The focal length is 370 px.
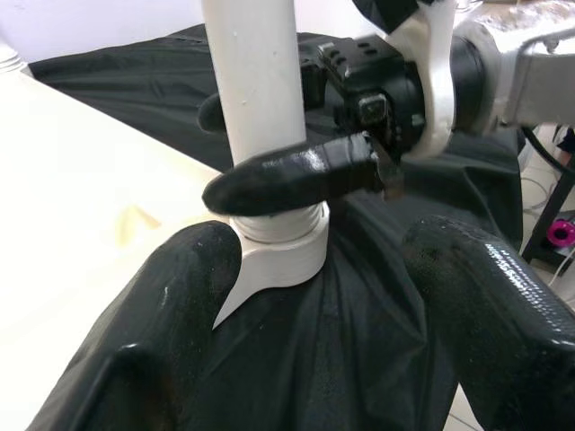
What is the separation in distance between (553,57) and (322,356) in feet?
0.56

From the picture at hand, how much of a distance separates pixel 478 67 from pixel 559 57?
0.03 m

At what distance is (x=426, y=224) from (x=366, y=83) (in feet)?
0.28

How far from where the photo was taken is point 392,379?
0.562ft

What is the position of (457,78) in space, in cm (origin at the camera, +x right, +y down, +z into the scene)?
(7.2, -5.9, 15.5)

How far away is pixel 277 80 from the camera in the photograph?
0.14 m

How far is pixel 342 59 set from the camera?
0.16 meters

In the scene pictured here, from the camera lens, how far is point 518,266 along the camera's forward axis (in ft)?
0.21

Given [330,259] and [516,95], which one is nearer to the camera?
[516,95]

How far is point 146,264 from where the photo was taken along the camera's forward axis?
0.07 metres

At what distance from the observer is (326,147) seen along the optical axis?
0.459 feet

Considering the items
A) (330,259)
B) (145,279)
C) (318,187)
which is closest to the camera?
(145,279)

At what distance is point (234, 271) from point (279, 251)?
0.281 ft

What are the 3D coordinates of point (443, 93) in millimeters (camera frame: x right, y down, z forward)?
(63, -50, 148)

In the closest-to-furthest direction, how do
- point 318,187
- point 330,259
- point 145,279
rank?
1. point 145,279
2. point 318,187
3. point 330,259

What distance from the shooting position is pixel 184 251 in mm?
75

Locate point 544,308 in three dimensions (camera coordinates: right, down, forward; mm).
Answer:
(41, 15, 58)

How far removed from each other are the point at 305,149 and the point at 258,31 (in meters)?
0.05

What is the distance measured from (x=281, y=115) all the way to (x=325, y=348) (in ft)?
0.38

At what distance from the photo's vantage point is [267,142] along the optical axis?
155 mm

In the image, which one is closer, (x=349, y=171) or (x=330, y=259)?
(x=349, y=171)

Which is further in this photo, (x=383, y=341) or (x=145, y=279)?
(x=383, y=341)

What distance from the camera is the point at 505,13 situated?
0.16m
